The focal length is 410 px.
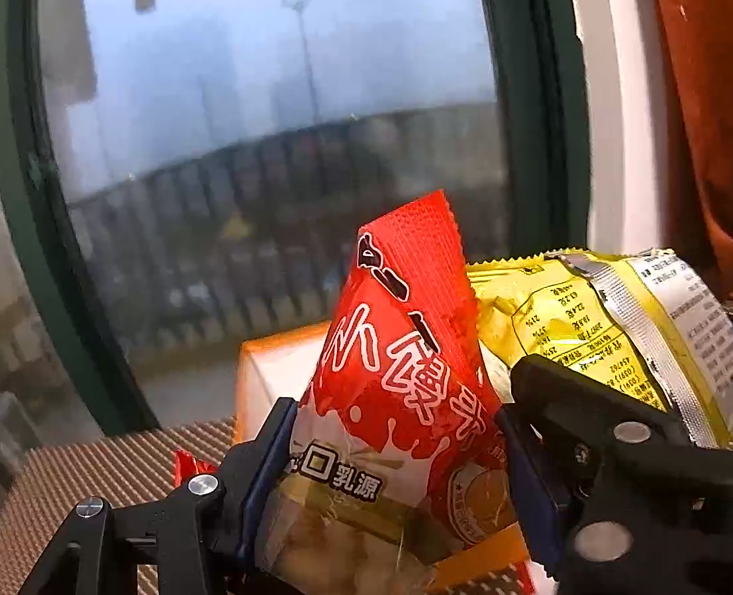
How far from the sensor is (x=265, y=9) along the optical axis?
1.506 ft

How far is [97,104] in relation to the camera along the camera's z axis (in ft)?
1.510

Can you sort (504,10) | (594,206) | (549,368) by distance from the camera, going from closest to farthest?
(549,368) < (504,10) < (594,206)

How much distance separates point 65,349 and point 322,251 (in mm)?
455

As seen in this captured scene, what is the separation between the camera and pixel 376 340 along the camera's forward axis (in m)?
0.099

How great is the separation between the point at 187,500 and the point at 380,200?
57.4 cm

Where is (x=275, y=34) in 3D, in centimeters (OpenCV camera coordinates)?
(-13.7, -37.2, 47.9)

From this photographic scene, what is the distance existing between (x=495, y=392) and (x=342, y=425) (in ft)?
0.146

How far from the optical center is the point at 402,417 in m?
0.094

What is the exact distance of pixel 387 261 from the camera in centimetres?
10.6

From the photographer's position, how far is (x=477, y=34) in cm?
51.8

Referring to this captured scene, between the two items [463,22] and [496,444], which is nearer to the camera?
[496,444]

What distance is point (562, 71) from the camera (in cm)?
48.0

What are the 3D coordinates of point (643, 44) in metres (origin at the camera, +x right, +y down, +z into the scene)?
(0.388, -0.371, 0.399)

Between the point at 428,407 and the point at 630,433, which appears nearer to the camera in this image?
the point at 630,433

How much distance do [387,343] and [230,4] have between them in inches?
23.14

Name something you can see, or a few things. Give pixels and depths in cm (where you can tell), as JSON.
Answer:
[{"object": "red snack bag", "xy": [393, 404], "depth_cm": 9.5}, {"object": "yellow packet", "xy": [625, 325], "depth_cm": 10.9}, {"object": "dark green-framed window", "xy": [261, 106]}]

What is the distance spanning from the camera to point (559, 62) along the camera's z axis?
475 mm
